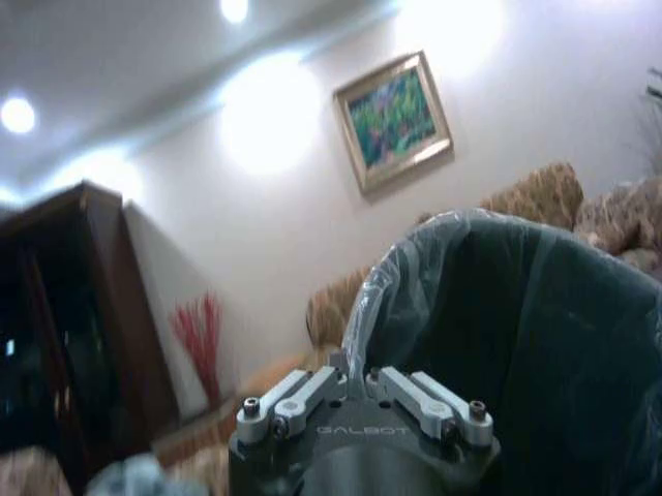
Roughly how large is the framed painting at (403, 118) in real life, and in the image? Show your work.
Actual span ≈ 79.7 cm
Opposite edges: (344, 138), (440, 106)
Span in the image = √((440 - 344)² + (138 - 106)²) = 101 px
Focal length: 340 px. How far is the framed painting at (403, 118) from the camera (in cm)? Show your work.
Distance = focal length × actual span / span in the image = 340 × 79.7 / 101 = 268.3 cm
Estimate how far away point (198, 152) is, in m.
2.71
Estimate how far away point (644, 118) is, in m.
2.69
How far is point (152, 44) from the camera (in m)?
2.30
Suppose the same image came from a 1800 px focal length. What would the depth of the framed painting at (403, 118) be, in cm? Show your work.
Distance = focal length × actual span / span in the image = 1800 × 79.7 / 101 = 1420.4 cm
